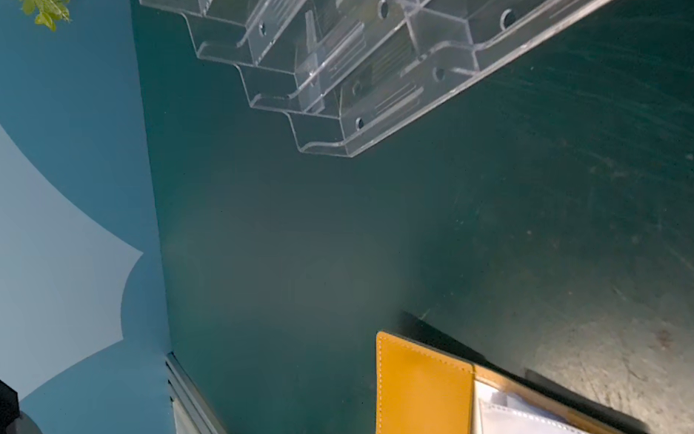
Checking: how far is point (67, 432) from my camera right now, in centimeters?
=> 73.0
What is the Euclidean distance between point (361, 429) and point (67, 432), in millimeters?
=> 628
